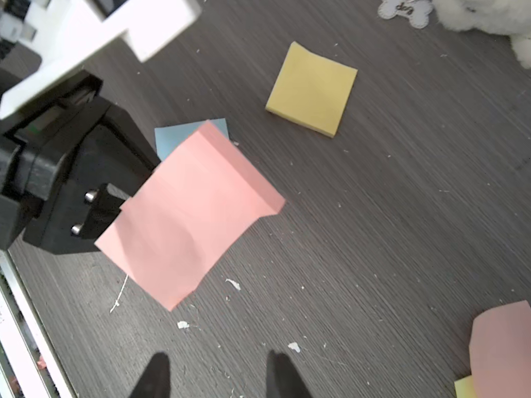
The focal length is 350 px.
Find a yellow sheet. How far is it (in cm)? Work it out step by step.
Location: (309, 96)
Endpoints: (278, 75), (346, 103)
Span in the image = √((346 − 278)² + (103 − 75)²) = 74 px
Actual span ≈ 7.5 cm
Distance = focal length × actual span / span in the image = 350 × 7.5 / 74 = 35.5 cm
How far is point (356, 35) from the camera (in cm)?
38.6
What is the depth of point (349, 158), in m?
0.35
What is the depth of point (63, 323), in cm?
34.1
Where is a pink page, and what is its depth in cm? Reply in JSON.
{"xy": [518, 388], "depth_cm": 27.4}
